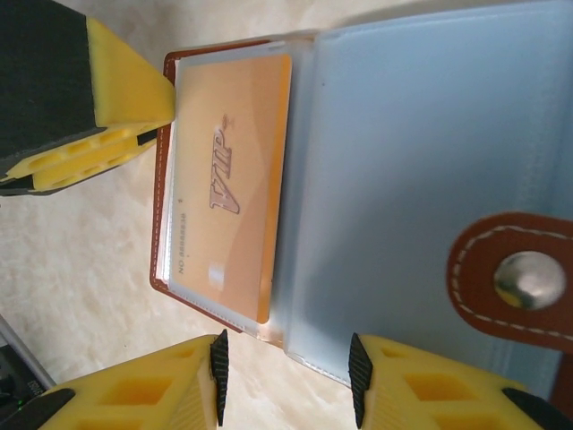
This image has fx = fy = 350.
With equal real widths, which would appear wider in the image: the snap stud at 530,279 or the orange credit card at 228,179? Answer: the snap stud
Measuring distance in pixels from the image's bottom edge, which of the orange credit card at 228,179 or the snap stud at 530,279 is farther? Answer: the orange credit card
If the snap stud at 530,279 were turned to face toward the orange credit card at 228,179, which way would it face in the image, left or right? Answer: left
If this image were shown on a transparent display and viewed from its front, is the orange credit card at 228,179 to the left or right of the snap stud at 530,279? Answer: left
